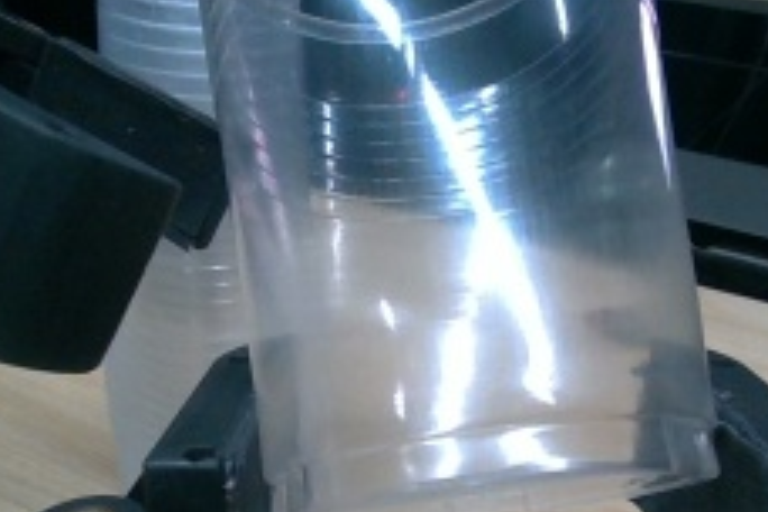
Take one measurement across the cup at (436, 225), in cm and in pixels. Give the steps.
True span ≈ 4.8 cm
Endpoints: (238, 253), (678, 192)
Span in pixels = sqrt((678 - 238)^2 + (253 - 192)^2) = 444 px
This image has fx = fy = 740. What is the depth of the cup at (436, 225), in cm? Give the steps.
Distance from the camera = focal length * true span / span in pixels = 740 * 4.8 / 444 = 8.0 cm
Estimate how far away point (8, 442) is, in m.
0.29
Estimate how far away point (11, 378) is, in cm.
32.8
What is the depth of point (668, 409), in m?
0.08
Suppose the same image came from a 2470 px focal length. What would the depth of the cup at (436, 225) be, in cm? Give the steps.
Distance from the camera = focal length * true span / span in pixels = 2470 * 4.8 / 444 = 26.7 cm
